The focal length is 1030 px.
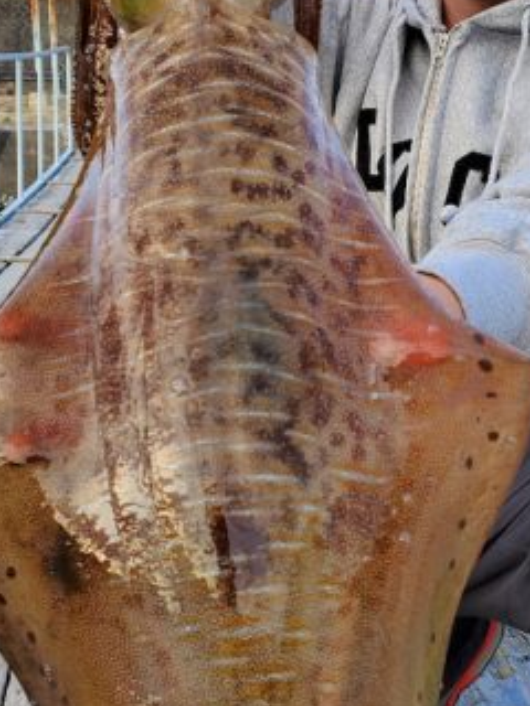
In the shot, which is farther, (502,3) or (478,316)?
(502,3)

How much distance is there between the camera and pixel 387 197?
7.57ft

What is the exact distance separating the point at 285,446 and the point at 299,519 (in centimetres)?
6

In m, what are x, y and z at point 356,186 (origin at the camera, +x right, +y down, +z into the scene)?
(0.10, -0.18, 1.08)

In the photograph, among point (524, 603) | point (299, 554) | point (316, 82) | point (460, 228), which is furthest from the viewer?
point (524, 603)

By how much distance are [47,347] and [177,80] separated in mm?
314

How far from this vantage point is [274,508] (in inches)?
36.6

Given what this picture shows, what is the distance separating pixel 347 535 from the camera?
0.94 metres

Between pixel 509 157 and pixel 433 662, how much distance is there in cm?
140

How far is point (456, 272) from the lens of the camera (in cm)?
119

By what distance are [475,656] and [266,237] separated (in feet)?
5.02

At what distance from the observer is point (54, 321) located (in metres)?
1.00

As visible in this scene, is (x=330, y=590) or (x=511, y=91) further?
(x=511, y=91)

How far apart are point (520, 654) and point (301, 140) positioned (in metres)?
2.13

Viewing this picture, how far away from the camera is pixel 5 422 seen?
0.97m

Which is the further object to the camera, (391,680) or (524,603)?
(524,603)

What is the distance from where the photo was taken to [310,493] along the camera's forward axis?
94 centimetres

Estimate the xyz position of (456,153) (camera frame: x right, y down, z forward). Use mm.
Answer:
(423, -441, 2227)

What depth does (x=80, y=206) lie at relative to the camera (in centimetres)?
108

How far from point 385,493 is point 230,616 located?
176mm

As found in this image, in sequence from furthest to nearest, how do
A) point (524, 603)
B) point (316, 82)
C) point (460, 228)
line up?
point (524, 603)
point (460, 228)
point (316, 82)

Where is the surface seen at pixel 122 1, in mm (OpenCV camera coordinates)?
(-160, -393, 1122)

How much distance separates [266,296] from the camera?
38.1 inches
